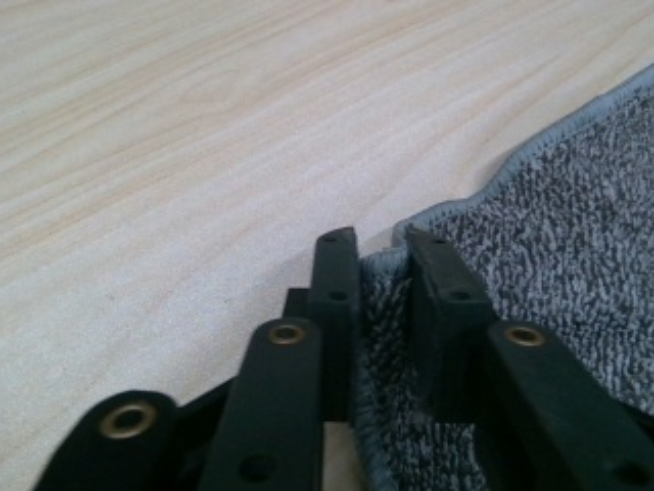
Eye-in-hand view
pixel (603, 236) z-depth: 0.10 meters
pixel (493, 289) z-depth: 0.10 meters
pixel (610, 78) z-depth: 0.15 meters
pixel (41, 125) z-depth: 0.14 meters
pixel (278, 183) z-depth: 0.13 meters
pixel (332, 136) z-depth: 0.14 meters
